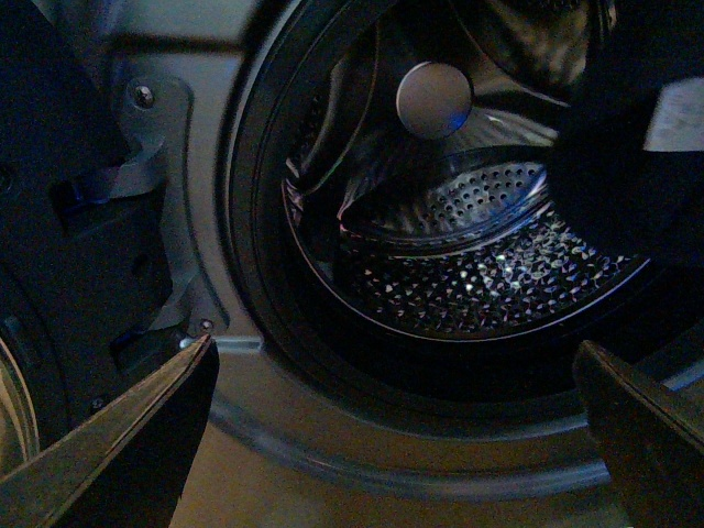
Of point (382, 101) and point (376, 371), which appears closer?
point (376, 371)

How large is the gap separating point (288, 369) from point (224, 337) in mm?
53

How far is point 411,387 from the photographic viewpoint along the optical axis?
0.369 m

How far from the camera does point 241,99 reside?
218mm

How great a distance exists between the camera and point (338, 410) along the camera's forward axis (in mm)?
340

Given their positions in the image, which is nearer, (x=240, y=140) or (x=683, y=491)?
(x=683, y=491)

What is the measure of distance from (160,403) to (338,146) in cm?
63.9

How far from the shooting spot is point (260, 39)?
0.205 meters

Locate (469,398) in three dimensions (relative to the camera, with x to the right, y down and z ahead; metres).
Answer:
(0.103, 0.112, 0.383)

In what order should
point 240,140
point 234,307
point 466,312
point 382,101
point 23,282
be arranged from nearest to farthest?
point 23,282 < point 240,140 < point 234,307 < point 466,312 < point 382,101

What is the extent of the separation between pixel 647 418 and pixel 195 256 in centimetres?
23.4

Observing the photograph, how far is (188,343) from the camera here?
11.29 inches

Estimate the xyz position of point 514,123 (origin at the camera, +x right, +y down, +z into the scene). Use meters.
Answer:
(0.252, -0.227, 0.676)

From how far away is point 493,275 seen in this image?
590 mm

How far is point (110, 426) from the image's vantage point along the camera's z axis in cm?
6.9

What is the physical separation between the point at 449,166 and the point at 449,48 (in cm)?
16.8

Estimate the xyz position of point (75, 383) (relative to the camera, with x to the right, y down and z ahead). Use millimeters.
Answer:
(-128, 52, 201)

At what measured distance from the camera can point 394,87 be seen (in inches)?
26.15

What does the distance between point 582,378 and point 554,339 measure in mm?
407

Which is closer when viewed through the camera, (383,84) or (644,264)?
(644,264)

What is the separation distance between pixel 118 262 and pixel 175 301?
0.048 meters

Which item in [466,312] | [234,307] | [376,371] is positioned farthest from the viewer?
[466,312]

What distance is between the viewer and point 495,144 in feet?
2.225
